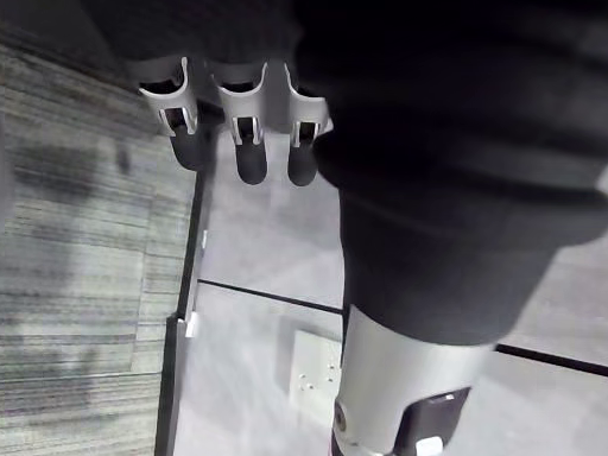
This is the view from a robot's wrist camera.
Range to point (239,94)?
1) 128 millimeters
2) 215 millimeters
1
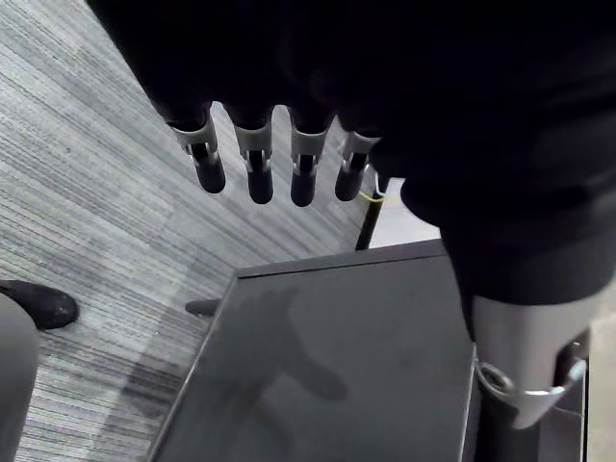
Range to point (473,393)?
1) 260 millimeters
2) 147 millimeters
2
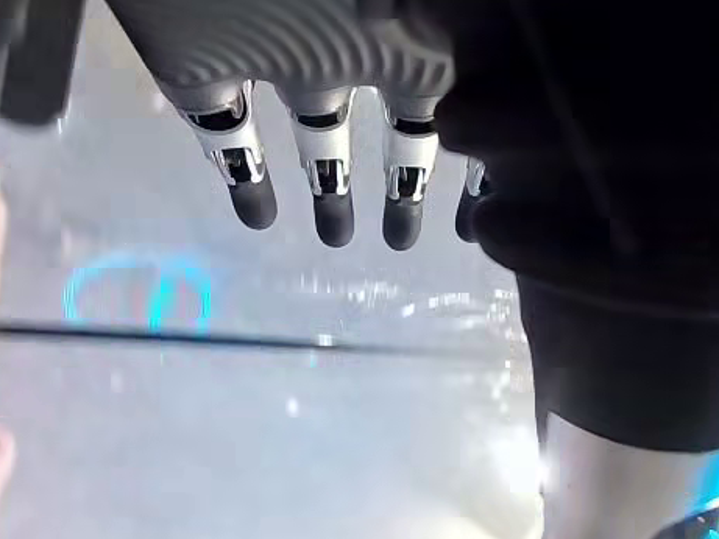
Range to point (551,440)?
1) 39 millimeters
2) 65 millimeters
2
